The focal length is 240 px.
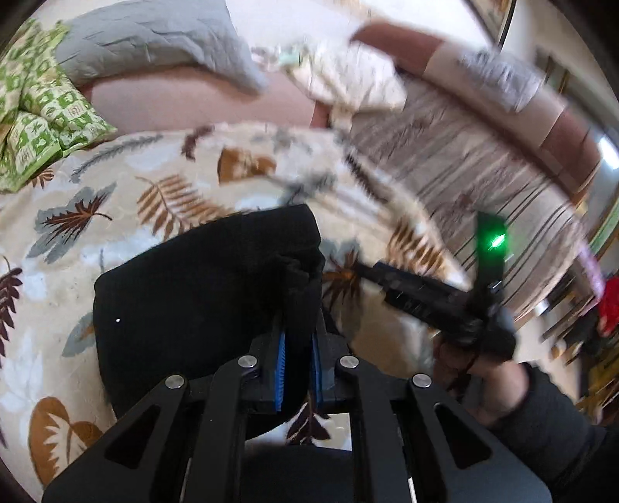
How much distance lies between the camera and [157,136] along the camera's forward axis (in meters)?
0.404

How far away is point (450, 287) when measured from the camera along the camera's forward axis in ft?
0.684

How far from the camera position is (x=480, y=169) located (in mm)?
400

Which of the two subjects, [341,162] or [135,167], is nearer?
[135,167]

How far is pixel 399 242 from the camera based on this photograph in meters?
0.388

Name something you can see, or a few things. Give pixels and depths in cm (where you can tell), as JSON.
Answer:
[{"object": "grey pillow", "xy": [154, 42]}, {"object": "leaf-print blanket", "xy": [116, 217], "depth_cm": 24.0}]

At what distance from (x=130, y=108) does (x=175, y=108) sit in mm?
115

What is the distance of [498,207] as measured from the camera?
0.361 m

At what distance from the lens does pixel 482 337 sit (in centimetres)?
12.7

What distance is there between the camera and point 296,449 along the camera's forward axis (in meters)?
0.149

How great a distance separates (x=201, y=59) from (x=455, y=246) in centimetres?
67.9

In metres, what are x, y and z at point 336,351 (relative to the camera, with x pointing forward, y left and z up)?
(0.084, -0.015, -0.037)

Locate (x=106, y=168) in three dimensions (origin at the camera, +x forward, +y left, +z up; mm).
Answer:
(294, 329, 146)

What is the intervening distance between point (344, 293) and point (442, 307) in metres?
0.146

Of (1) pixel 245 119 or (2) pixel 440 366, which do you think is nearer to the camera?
(2) pixel 440 366

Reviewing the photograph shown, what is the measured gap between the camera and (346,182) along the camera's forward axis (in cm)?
46.6

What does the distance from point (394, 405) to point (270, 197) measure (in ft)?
1.138

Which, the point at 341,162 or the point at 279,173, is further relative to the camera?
the point at 341,162
